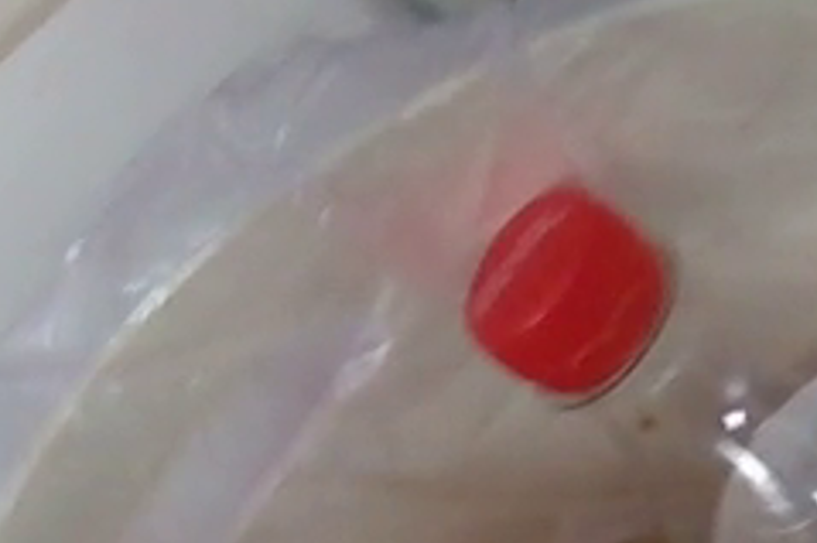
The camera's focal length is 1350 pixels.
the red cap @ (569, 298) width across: 3 cm
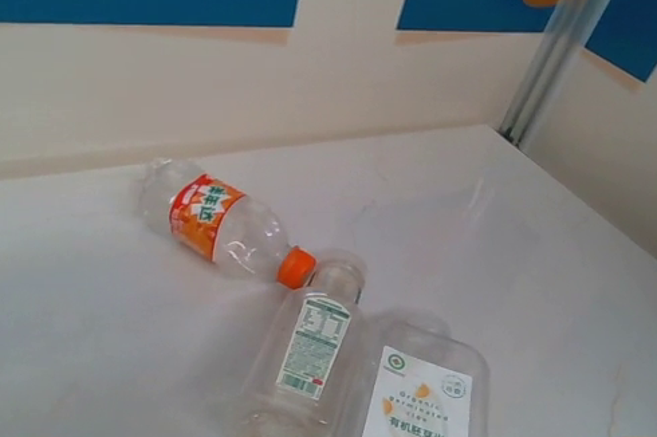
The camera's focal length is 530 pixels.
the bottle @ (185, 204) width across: 6 cm
